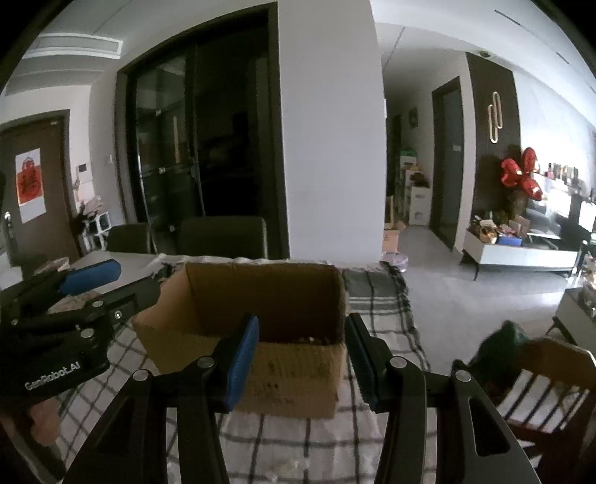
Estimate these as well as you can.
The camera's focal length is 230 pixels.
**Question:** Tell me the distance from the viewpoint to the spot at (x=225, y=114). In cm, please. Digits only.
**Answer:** 133

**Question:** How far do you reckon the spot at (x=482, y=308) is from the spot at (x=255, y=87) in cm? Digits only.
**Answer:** 235

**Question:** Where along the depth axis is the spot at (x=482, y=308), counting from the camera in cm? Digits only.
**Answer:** 137

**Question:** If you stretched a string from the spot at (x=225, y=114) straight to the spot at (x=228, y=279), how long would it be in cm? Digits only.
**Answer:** 150

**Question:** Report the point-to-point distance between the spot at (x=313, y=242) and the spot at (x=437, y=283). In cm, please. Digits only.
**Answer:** 119

